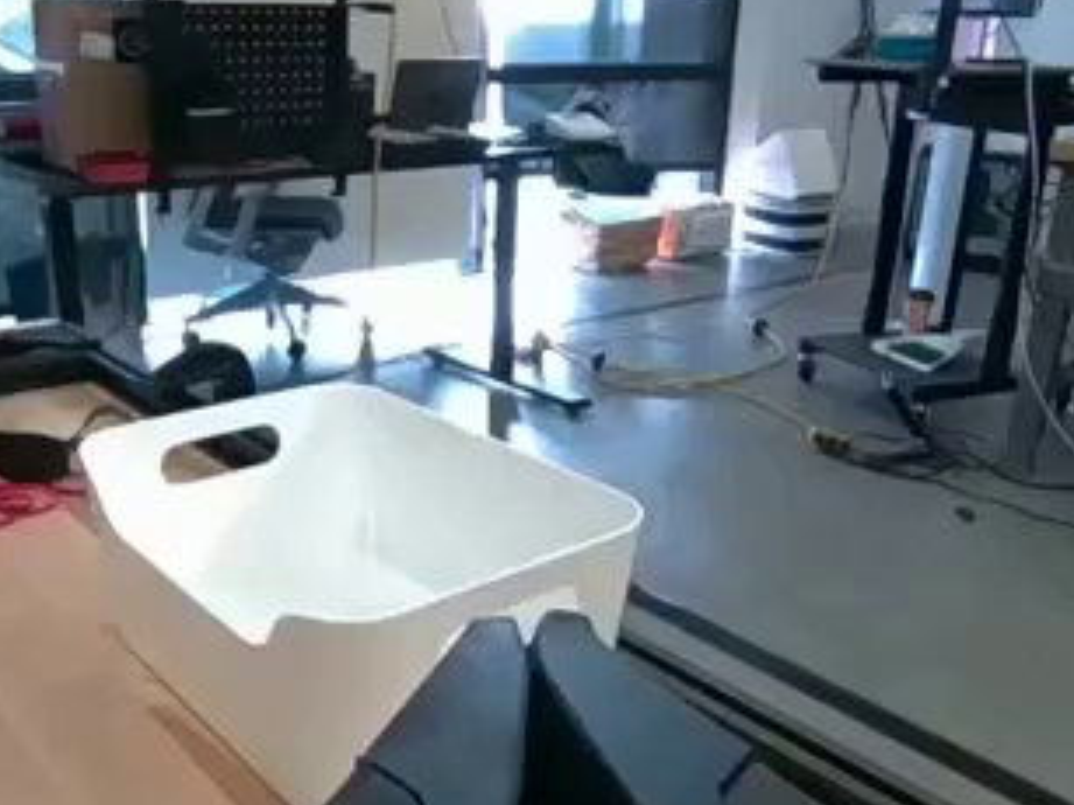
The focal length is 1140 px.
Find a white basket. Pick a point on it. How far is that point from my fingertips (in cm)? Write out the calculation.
Where the fingertips would meet: pixel (539, 671), depth ≈ 10.9 cm
White basket: pixel (309, 568), depth ≈ 51.4 cm
Forward = object depth - fingertip depth = 51.4 - 10.9 = 40.5 cm
Right of the fingertips ≈ -6.4 cm
Down from the fingertips ≈ 2.2 cm
Total distance = sqrt(forward^2 + right^2 + down^2) = sqrt(40.5^2 + (-6.4)^2 + 2.2^2) = 41.1 cm
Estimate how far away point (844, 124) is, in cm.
590.6
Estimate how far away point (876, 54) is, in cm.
325.3
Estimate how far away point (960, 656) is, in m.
2.161
